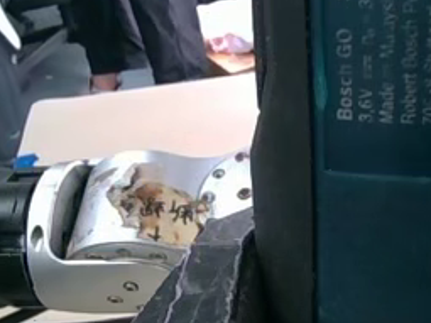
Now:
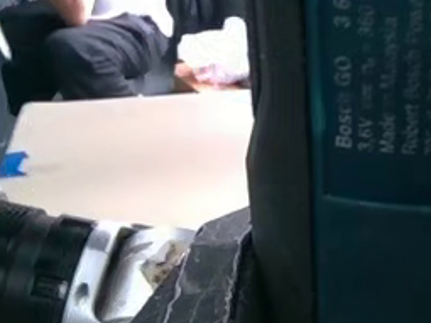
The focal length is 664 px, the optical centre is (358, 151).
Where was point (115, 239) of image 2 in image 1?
moved
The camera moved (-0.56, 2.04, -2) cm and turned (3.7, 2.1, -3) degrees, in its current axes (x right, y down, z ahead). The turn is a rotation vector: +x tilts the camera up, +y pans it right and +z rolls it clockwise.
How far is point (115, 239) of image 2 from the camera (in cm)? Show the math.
Match in image 1: it moved, so can't triangulate
Depth: about 25.1 cm
